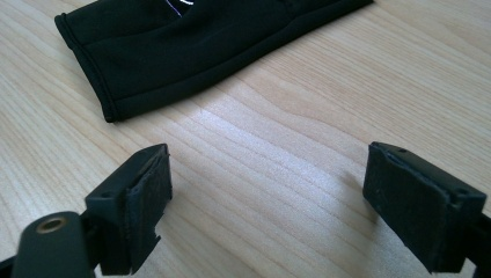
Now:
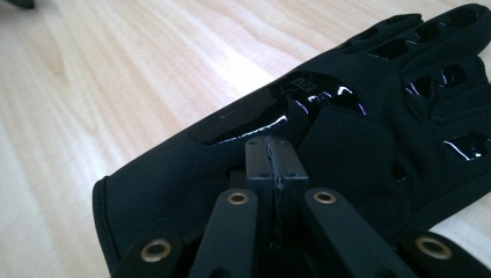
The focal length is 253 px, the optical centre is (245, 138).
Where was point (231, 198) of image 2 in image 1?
on the gripper
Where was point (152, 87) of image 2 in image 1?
out of view
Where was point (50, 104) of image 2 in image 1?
out of view
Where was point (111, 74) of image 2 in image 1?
out of view
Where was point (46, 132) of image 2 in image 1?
out of view
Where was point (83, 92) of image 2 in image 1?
out of view
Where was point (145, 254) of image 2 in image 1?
on the gripper
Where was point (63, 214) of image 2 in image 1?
out of view
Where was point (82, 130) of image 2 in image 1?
out of view
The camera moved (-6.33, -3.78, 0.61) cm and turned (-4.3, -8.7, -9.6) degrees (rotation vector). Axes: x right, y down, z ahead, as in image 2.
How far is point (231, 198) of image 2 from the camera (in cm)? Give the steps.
In image 1: it moves with the camera, so can't triangulate
Depth ≈ 6.8 cm
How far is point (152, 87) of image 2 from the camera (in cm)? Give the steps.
In image 1: out of view, so can't triangulate
Depth ≈ 14.4 cm
